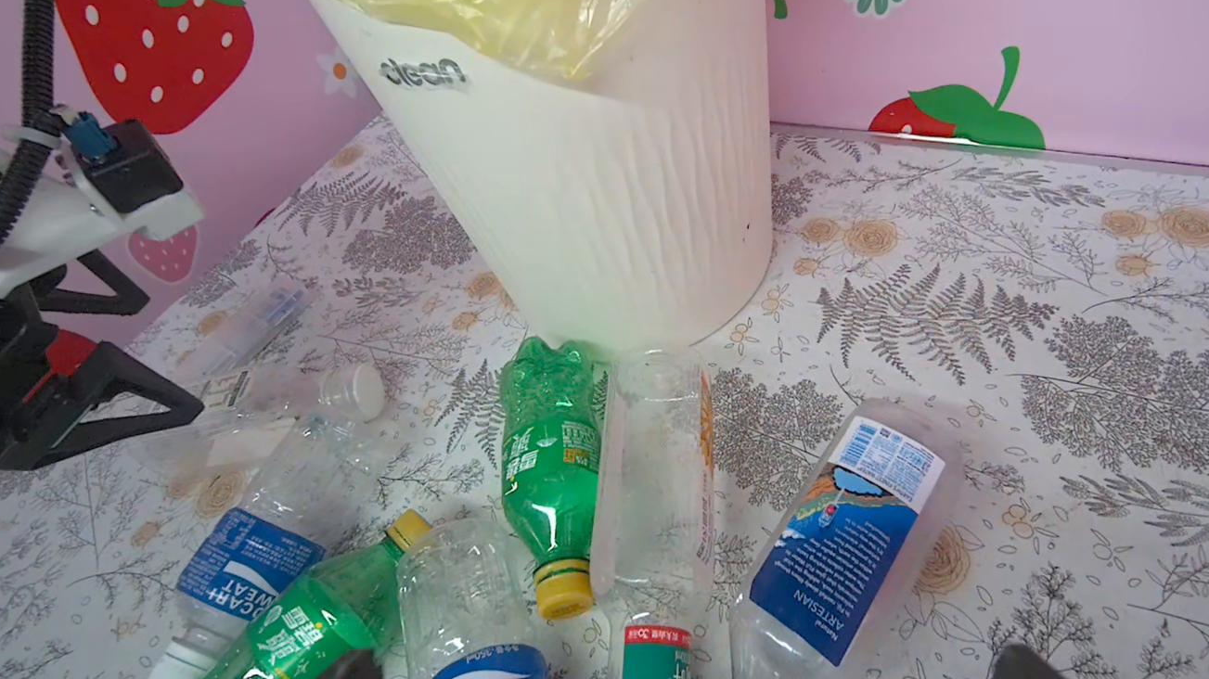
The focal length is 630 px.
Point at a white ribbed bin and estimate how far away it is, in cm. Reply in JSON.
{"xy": [607, 185], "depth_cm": 33.8}
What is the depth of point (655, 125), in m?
0.322
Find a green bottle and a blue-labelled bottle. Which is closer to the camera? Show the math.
Green bottle: at (551, 377), depth ≈ 39.4 cm
Blue-labelled bottle: at (477, 667), depth ≈ 28.8 cm
Comparison: 28.8 < 39.4
Closer: blue-labelled bottle
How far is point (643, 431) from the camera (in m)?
0.349
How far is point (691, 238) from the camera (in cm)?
39.1
